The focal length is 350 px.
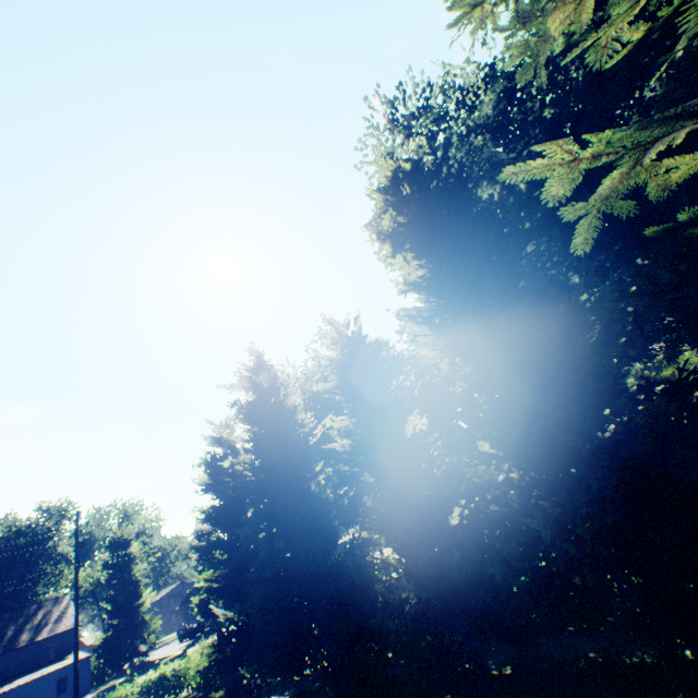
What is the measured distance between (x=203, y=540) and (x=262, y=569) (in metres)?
56.3

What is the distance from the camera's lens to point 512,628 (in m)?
8.56

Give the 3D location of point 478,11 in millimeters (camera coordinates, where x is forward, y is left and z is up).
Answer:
(5492, -2034, 5312)

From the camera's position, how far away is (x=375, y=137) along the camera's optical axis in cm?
2131

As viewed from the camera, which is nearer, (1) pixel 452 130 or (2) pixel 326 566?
(2) pixel 326 566

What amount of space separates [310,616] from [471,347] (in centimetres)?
1054

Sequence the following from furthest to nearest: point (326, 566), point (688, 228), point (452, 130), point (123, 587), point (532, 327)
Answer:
point (123, 587), point (452, 130), point (326, 566), point (532, 327), point (688, 228)

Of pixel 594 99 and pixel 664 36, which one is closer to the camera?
pixel 664 36

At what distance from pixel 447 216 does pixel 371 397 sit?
6.34m

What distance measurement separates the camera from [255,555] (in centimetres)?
1485

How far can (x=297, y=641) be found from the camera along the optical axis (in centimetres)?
1121

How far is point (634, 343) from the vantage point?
17.1 m

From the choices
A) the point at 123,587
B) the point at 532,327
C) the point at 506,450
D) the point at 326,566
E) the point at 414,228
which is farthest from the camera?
the point at 123,587

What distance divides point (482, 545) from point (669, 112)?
1027 cm

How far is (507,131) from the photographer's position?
16.9 m

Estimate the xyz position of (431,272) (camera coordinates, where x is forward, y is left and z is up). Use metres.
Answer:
(9.73, -2.30, 2.14)

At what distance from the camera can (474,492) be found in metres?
9.98

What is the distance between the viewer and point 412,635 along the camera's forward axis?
9227 millimetres

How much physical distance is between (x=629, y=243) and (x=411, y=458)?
1376cm

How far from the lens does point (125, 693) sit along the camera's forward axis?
19.1 meters

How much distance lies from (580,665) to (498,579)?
269 centimetres

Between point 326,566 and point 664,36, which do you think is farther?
point 326,566

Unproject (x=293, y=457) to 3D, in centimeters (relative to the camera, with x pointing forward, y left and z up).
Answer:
(1493, 236, -464)
